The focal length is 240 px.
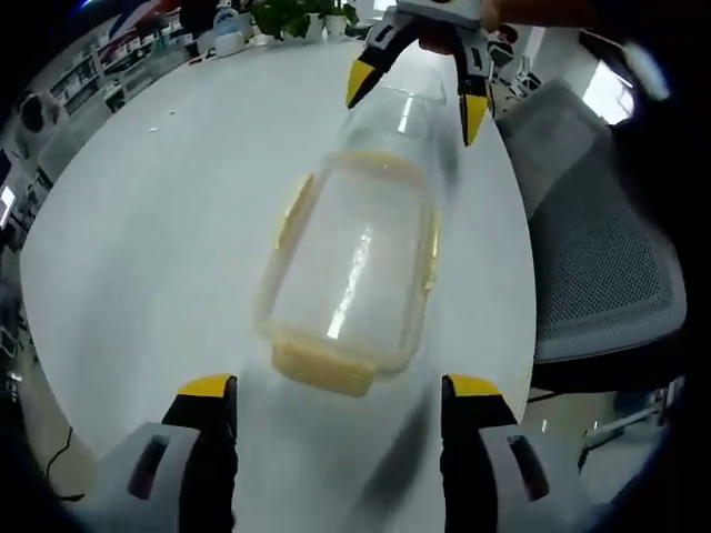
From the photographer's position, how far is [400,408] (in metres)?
0.130

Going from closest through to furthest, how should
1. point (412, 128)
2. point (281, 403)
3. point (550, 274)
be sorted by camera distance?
point (281, 403) → point (550, 274) → point (412, 128)

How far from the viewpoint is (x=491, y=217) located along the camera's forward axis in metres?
0.204

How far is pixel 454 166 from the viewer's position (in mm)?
232

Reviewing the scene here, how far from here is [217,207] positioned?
0.614 feet

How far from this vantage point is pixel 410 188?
208 millimetres

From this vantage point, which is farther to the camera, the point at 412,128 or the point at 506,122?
the point at 506,122

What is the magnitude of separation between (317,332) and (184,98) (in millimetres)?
573

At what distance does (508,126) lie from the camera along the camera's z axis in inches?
12.38

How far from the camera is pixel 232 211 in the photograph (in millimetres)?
186

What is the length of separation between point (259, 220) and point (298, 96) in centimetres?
25.0

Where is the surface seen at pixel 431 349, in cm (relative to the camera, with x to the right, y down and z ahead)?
(5.6, 5.5, 14.8)

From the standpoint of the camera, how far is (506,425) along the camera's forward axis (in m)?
0.058

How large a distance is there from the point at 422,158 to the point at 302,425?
10.61 inches

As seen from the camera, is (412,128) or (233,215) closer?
(233,215)

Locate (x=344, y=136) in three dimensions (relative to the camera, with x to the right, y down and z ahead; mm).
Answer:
(-5, -151, 239)

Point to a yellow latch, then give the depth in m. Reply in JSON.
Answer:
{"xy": [322, 365], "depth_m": 0.140}

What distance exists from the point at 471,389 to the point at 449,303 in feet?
0.275
